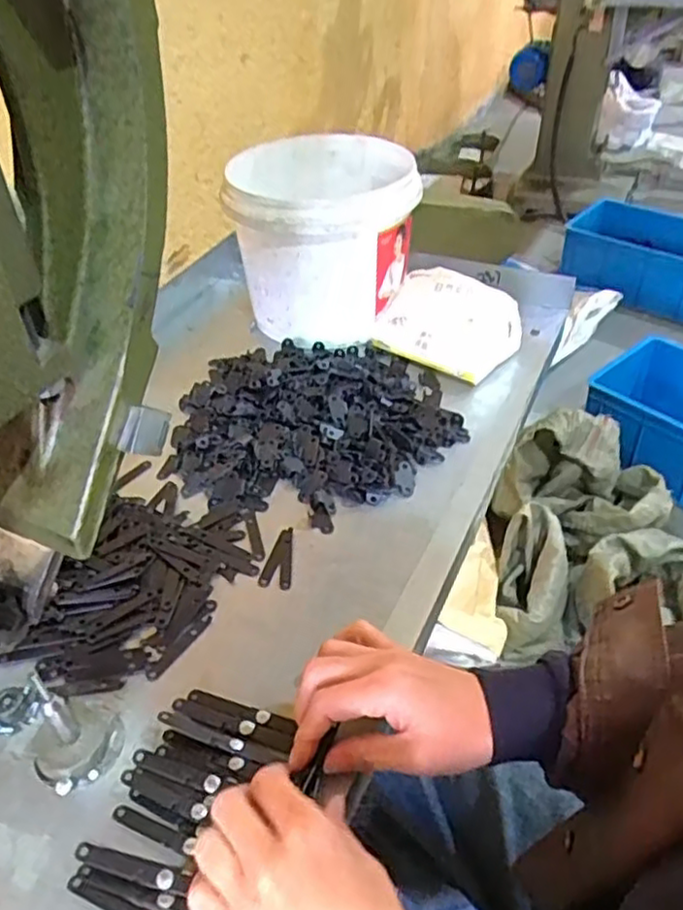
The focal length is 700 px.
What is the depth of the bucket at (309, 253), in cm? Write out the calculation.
Edges: (327, 133), (327, 347)
Real span ≈ 21.7 cm
Span in the image = 347 − 133 = 214 px
Depth = focal length × real span / span in the image = 700 × 21.7 / 214 = 71.0 cm
